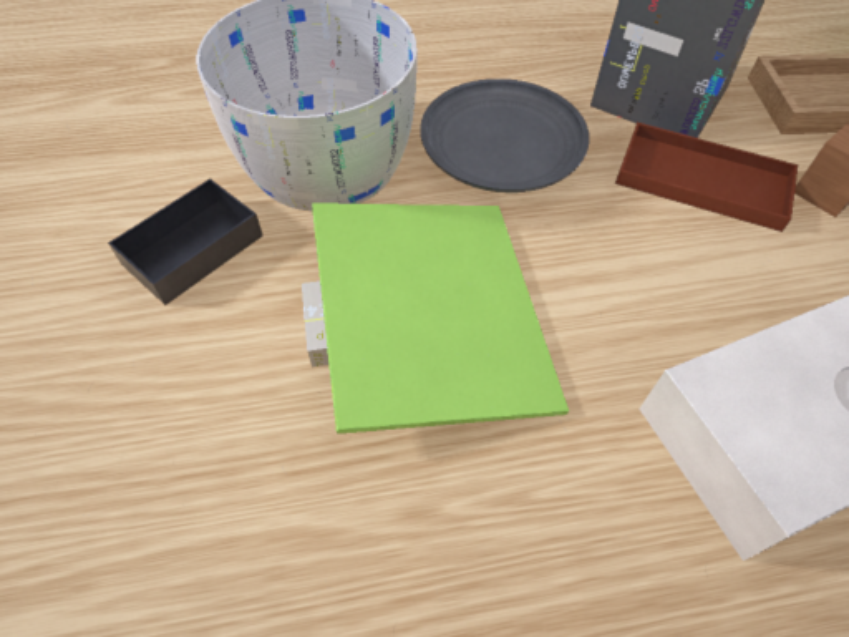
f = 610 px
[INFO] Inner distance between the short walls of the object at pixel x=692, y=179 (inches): 4.6
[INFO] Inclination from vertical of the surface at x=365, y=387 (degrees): 79
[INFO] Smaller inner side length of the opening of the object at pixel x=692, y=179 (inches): 2.2
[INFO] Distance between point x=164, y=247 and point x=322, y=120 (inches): 5.9
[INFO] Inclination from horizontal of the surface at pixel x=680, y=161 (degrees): 0
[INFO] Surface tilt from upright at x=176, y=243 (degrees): 90
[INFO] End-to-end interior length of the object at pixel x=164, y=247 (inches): 3.1
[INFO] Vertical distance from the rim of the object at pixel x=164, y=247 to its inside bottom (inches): 0.8
